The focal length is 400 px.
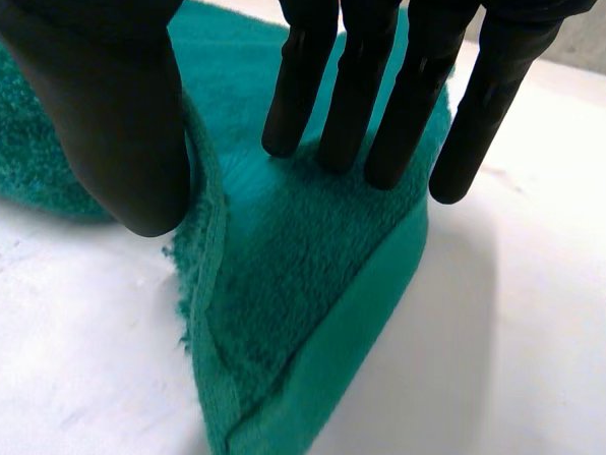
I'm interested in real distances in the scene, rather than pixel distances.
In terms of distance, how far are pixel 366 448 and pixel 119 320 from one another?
0.081 metres

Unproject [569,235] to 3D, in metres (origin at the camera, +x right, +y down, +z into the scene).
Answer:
(0.129, 0.004, 0.190)

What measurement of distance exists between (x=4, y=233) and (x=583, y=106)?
439 millimetres

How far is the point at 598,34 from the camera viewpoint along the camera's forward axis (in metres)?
0.477

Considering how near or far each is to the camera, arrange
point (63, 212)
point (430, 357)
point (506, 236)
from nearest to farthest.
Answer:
point (430, 357), point (63, 212), point (506, 236)

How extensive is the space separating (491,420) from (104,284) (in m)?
0.127

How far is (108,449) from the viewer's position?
9.6 cm

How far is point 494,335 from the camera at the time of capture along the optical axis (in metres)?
0.138

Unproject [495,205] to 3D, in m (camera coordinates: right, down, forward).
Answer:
(0.099, -0.011, 0.203)

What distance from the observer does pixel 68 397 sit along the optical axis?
0.103m

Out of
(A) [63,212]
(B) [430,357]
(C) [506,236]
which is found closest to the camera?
(B) [430,357]

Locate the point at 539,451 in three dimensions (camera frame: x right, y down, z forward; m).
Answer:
(0.065, 0.061, 0.109)

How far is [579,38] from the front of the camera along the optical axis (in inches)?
19.14

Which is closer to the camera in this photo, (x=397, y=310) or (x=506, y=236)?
(x=397, y=310)

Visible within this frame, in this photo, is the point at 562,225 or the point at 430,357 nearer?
the point at 430,357

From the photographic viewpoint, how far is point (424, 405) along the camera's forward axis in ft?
0.376

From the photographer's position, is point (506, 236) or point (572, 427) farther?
point (506, 236)

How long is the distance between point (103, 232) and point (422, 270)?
12.3cm

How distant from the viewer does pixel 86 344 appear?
0.115 m

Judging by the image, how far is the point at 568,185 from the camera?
0.230 meters

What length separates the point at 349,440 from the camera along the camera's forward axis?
105mm

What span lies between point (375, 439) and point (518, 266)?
0.103 m
